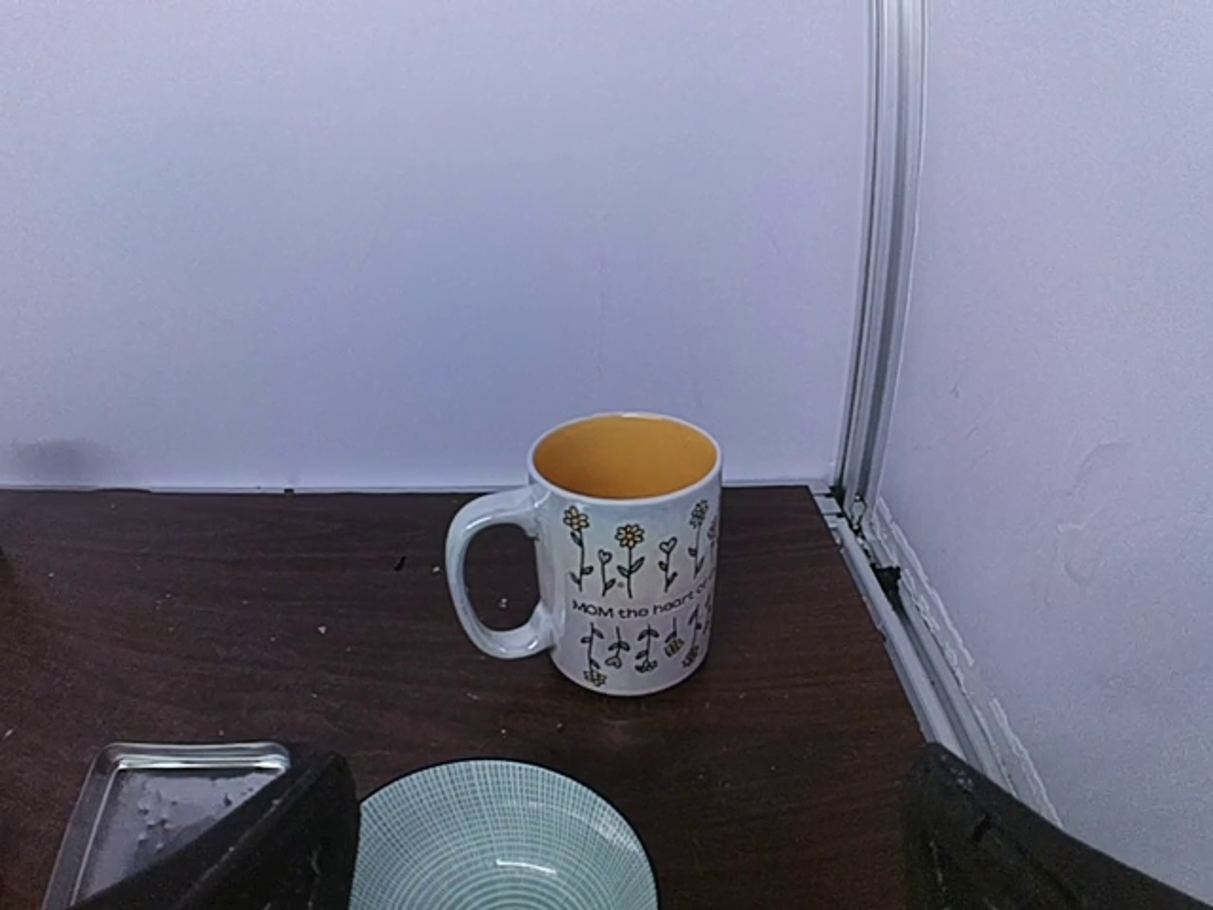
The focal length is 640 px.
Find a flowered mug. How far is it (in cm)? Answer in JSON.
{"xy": [616, 507], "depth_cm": 24.9}
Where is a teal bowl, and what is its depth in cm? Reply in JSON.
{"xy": [486, 835], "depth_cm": 20.4}
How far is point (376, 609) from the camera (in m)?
0.368
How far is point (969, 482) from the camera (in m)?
0.356
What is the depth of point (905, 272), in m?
0.419
